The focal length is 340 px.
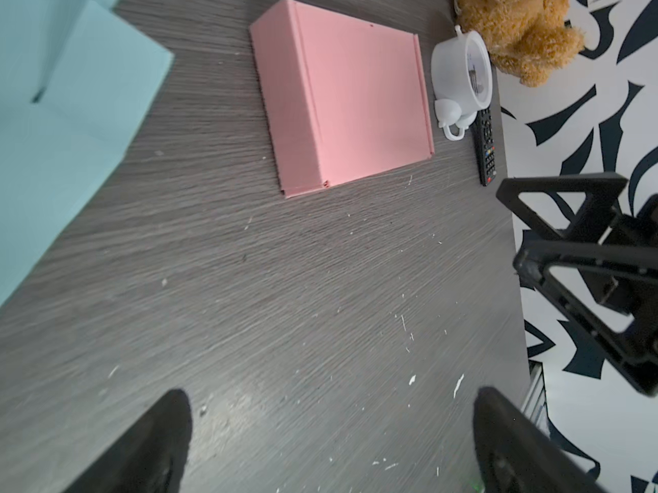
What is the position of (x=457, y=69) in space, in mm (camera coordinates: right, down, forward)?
(148, -192, 382)

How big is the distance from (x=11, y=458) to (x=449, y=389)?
398 millimetres

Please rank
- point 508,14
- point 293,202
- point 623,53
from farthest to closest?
point 623,53
point 508,14
point 293,202

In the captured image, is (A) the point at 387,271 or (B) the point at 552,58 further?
(B) the point at 552,58

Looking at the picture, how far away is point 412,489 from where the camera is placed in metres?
0.36

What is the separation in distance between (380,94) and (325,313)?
161 millimetres

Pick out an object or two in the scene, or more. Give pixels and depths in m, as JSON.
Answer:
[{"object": "remote", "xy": [485, 145], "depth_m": 0.490}, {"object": "white cup", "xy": [459, 71], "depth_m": 0.382}]

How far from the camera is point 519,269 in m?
0.17

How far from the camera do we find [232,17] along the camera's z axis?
0.20 meters

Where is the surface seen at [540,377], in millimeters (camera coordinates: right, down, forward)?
(423, 243, 715)

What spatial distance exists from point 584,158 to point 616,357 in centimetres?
55.4

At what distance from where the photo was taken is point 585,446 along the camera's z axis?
70.8cm

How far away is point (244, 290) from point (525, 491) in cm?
16.8

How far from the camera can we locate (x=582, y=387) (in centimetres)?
68.3

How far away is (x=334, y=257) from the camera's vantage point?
275mm

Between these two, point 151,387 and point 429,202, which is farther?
point 429,202

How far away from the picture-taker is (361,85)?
23.0 cm

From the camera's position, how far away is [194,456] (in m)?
0.19
